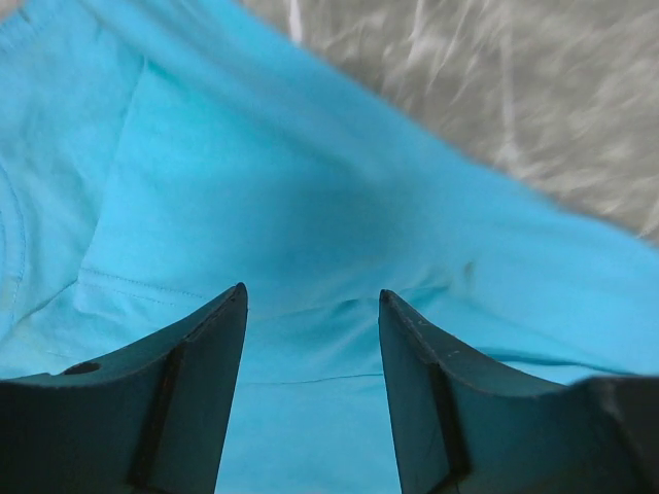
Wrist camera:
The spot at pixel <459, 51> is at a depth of 8.0 inches.
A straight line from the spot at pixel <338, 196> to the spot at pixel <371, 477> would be 7.7 inches long.
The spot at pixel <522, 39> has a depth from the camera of 8.2 inches.
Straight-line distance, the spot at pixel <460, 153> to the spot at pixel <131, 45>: 6.5 inches.
